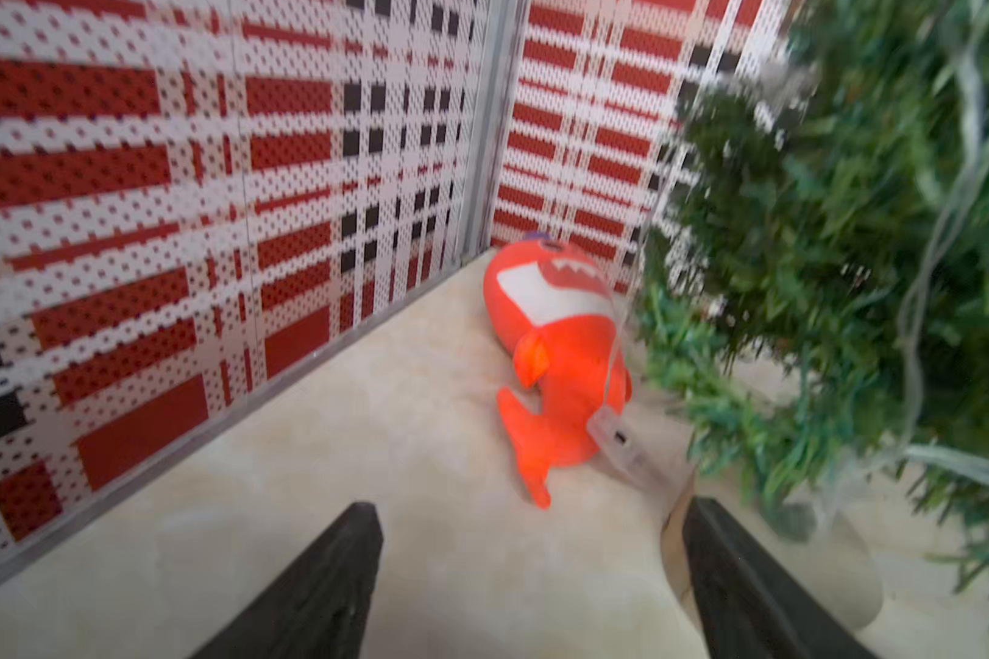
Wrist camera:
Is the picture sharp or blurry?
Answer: It is somewhat blurry, especially around the edges.
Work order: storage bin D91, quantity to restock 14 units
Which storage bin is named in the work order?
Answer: Bin D91
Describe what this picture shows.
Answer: A bright orange-red toy shaped like a shark or fish lies on a pale surface beside an artificial green plant, with red, white and black checked panels behind and dark gripper fingers in front.
Would moving the gripper 2.9 inches in its pointing direction leave it still before the red plush fish at pixel (547,359)?
Answer: Yes.
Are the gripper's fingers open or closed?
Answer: The fingers are open, with a wide gap between them.
